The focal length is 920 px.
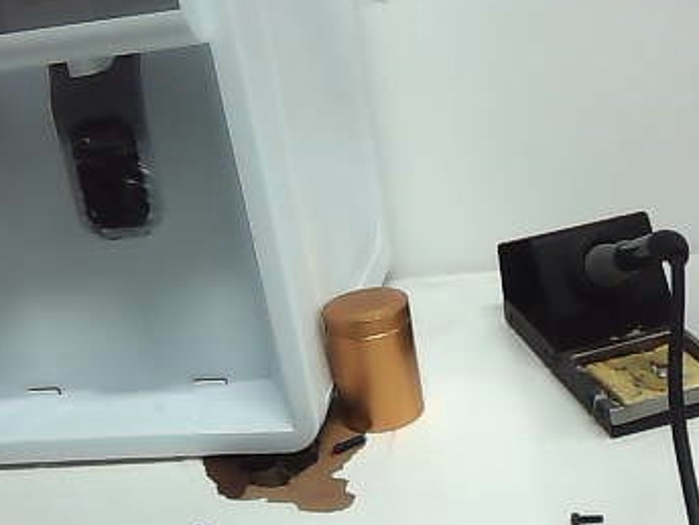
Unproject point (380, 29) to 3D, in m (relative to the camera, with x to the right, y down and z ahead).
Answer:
(0.023, -0.166, 0.673)

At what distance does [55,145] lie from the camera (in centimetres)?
50.8

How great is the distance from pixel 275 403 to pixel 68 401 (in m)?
0.13

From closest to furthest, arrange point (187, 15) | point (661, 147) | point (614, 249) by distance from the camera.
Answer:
point (187, 15) < point (614, 249) < point (661, 147)

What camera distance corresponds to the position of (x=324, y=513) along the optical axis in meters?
0.42

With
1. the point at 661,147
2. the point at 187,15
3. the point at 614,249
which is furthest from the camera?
the point at 661,147

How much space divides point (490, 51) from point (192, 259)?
0.921 feet

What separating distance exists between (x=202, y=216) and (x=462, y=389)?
6.65 inches

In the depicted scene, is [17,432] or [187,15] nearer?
[187,15]

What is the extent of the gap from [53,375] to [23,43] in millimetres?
231

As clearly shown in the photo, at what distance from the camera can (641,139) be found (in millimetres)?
665

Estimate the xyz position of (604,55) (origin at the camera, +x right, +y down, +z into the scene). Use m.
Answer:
(0.178, -0.144, 0.648)

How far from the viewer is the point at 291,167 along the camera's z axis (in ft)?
1.54

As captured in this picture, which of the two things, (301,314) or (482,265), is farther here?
(482,265)

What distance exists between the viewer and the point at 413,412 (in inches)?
19.19

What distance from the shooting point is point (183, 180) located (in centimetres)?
49.8

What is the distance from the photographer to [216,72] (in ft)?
1.34

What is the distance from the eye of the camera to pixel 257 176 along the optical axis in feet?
1.39

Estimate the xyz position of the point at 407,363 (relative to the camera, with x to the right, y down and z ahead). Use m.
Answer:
(0.030, 0.053, 0.480)

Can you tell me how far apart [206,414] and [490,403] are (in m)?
0.15

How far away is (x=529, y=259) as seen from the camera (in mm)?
537

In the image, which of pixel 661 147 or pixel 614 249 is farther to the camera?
pixel 661 147

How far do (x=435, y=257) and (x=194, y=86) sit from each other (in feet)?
1.01
